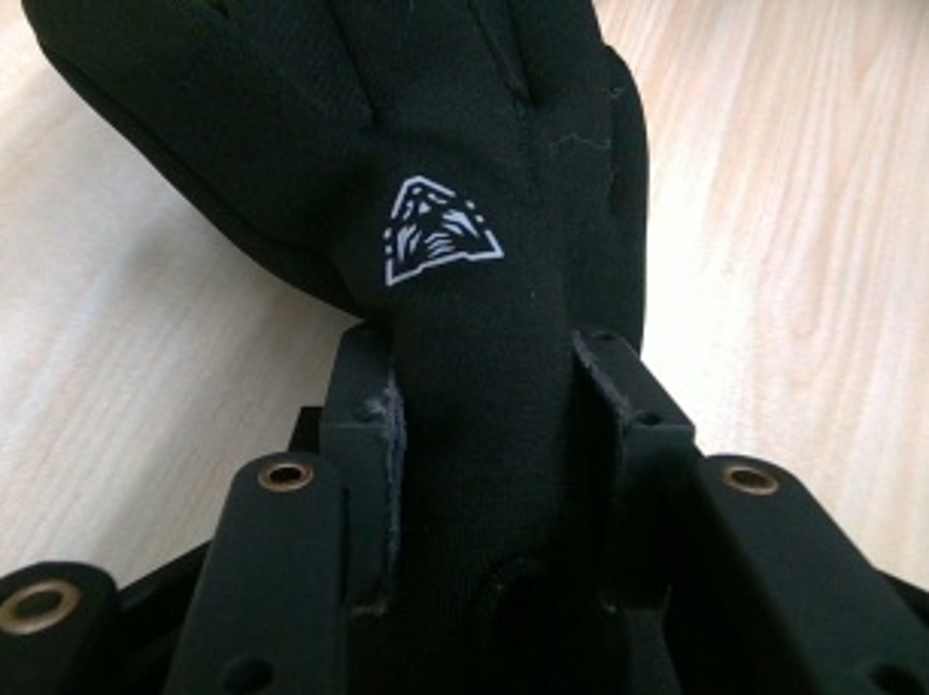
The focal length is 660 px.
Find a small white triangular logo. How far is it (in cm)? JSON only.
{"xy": [438, 232], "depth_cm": 9.2}
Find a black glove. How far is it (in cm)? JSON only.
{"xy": [384, 116], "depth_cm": 10.5}
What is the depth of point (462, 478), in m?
0.083
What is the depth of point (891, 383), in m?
0.179
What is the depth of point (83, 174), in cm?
14.8
